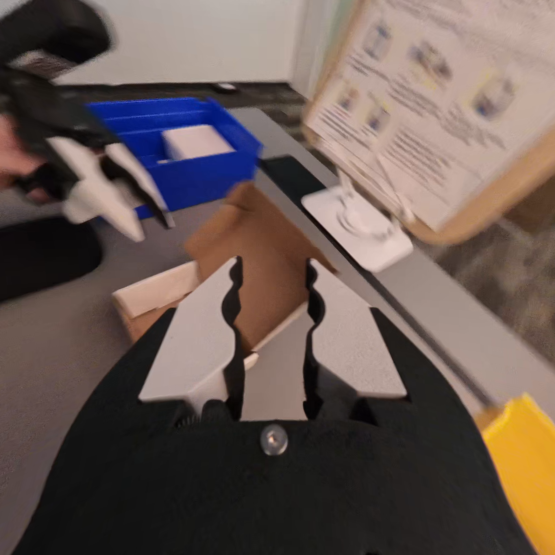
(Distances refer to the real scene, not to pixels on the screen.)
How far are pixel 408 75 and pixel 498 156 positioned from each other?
0.524ft

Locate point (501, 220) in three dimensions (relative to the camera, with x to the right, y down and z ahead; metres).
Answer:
(2.015, -0.507, 2.090)

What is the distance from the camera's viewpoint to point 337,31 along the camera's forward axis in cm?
264.1

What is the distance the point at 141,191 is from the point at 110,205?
57mm

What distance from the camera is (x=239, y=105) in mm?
2481

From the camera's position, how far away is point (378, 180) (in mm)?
357

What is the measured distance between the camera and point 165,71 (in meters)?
2.29

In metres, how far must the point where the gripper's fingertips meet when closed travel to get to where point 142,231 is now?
0.34

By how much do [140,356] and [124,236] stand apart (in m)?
0.39

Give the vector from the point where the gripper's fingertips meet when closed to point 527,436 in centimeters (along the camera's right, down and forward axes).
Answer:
(27.1, 18.5, 9.8)

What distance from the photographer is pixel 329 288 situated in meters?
0.10

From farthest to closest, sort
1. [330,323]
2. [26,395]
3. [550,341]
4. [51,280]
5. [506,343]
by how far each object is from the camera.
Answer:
[550,341] → [506,343] → [51,280] → [26,395] → [330,323]

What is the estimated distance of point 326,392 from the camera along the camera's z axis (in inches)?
2.81

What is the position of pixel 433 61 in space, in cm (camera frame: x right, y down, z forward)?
(19.4, -26.9, 29.0)

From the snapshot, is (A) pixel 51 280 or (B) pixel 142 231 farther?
(B) pixel 142 231

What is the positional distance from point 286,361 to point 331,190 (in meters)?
0.43

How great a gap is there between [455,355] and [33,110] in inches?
23.15

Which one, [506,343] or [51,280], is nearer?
[51,280]

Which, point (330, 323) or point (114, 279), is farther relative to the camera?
point (114, 279)

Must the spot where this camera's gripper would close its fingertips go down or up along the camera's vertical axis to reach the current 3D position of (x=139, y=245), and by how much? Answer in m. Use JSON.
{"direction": "up", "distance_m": 0.040}

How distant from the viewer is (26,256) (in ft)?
1.05

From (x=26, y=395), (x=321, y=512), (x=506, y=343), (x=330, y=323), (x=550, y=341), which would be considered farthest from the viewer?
(x=550, y=341)

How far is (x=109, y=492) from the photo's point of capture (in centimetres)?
4.3

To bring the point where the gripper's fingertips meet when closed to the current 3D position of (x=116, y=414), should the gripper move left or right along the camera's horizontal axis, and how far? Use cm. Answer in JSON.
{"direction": "left", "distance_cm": 3.9}

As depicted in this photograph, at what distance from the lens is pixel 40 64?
0.636 ft

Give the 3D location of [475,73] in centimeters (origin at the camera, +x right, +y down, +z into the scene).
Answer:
(22.7, -23.3, 26.6)

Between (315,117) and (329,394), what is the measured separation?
464mm
